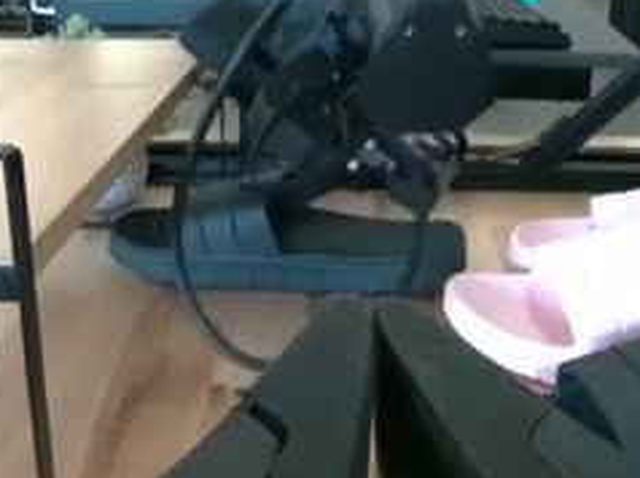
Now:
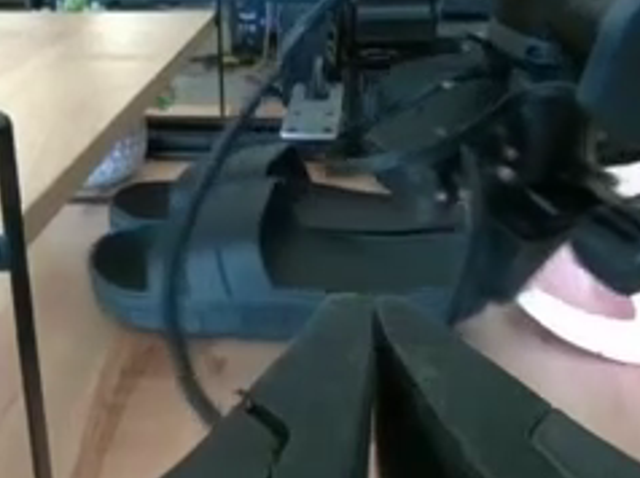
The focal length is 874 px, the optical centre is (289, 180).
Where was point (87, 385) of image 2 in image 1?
[88, 412]
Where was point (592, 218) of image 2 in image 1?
moved
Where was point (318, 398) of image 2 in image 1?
on the gripper
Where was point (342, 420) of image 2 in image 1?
on the gripper
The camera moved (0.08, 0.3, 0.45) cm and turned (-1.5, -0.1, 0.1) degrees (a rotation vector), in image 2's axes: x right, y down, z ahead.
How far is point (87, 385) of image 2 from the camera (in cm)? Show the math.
Match in image 1: (88, 412)
Lens distortion: small
Without the rotation = (88, 412) rotated by (1.5, 0.1, -0.1) degrees = (91, 388)
Disparity in x = 91 - 87 = 4 px, too small to triangulate
Depth by eye ≈ 44.2 cm
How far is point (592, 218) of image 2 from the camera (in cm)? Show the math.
Match in image 1: it moved, so can't triangulate
Depth by eye ≈ 32.8 cm
